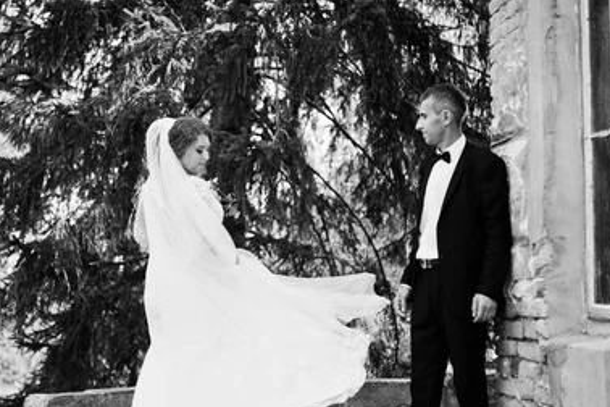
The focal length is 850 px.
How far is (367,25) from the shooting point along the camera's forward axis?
7666 mm

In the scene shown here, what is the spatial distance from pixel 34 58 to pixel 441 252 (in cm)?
563

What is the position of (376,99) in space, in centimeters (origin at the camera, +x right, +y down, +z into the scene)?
(70, -102, 834)

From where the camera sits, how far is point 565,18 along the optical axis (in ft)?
13.2

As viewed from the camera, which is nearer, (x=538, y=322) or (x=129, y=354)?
(x=538, y=322)

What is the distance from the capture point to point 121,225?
8.02 metres

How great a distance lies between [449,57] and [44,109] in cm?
388

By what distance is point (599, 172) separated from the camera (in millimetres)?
3835

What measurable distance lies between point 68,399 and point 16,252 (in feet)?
8.57

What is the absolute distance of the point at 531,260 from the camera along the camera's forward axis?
3908 mm

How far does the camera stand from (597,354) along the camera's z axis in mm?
3376

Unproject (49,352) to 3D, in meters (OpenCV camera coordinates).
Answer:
(-2.71, 1.58, 8.96)

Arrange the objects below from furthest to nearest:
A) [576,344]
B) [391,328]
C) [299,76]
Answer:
[391,328] > [299,76] > [576,344]

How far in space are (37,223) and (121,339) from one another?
4.86ft

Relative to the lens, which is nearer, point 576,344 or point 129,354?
point 576,344

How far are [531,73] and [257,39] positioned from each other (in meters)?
4.09

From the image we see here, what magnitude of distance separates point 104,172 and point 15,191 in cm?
110

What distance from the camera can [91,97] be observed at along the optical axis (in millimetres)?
7864

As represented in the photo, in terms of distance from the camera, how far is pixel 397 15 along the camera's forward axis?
26.3ft

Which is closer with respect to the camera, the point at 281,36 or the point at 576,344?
the point at 576,344

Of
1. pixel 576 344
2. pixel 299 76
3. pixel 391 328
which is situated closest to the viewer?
pixel 576 344

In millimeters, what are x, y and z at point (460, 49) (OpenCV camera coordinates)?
(1560, -1545, 8545)

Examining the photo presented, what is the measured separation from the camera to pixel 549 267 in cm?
385
